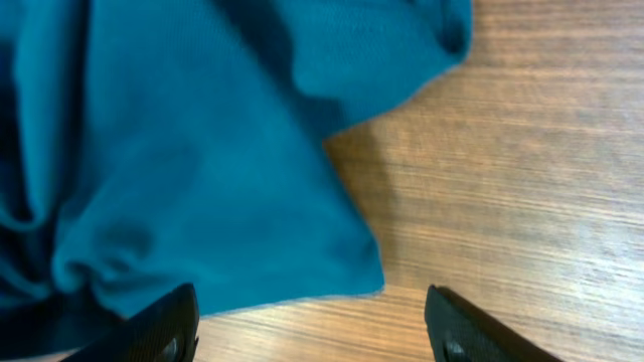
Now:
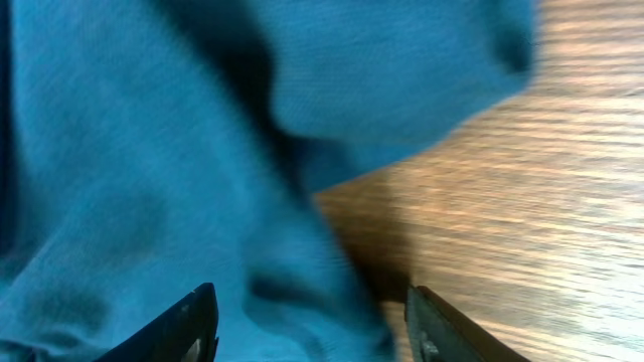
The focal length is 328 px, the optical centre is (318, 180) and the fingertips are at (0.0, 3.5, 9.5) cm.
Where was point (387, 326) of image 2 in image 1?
[371, 234]
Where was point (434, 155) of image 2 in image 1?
[403, 111]
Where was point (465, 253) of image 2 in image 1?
[426, 183]
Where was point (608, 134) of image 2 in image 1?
[519, 93]
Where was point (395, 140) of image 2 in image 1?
[378, 97]
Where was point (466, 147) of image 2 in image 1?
[425, 105]
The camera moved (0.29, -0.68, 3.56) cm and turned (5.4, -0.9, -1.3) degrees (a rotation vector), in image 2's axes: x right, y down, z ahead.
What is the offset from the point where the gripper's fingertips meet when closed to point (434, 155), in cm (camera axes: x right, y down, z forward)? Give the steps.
In image 1: (403, 111)
Lens distortion: small
With the camera's turn undone = (403, 111) rotated by (-5.4, 0.9, 1.3) degrees = (408, 144)
Disparity in x = 408 - 434 = -26 px
Pixels from centre = 408 - 318 = 90 px
Depth = (focal length · move right - pixels from centre · move ahead) / disparity = (328 · 0.29 - 90 · 3.56) / (-26) = (95.12 - 320.4) / (-26) = -225.28 / (-26) = 8.7 cm
Right of the camera = (x - centre x) · depth / focal length = (434 - 318) · 8.7 / 328 = 3.1 cm
Down from the camera = (y - centre y) · depth / focal length = (155 - 180) · 8.7 / 328 = -0.7 cm
From the fingertips = (right, down, depth) - fingertips = (3.1, -0.7, 8.7) - (0.0, 3.5, 9.5) = (3.1, -4.2, -0.8) cm
If I closed now, would that point be between the fingertips? no
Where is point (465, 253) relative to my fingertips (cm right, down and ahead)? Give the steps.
In image 1: (426, 183)
Lens distortion: small
With the camera's turn undone = (426, 183) rotated by (-5.4, 0.9, 1.3) degrees = (432, 217)
Disparity in y = 217 - 253 = -36 px
Pixels from centre = 217 - 180 = 37 px
Depth = (focal length · move down - pixels from centre · move ahead) / disparity = (328 · (-0.68) - 37 · 3.56) / (-36) = (-223.04 - 131.72) / (-36) = -354.76 / (-36) = 9.9 cm
Right of the camera = (x - centre x) · depth / focal length = (465 - 318) · 9.9 / 328 = 4.4 cm
Down from the camera = (y - centre y) · depth / focal length = (253 - 180) · 9.9 / 328 = 2.2 cm
From the fingertips = (right, down, depth) - fingertips = (4.4, 2.2, 9.9) - (0.0, 3.5, 9.5) = (4.4, -1.3, 0.4) cm
If I closed now, would that point be between the fingertips? maybe
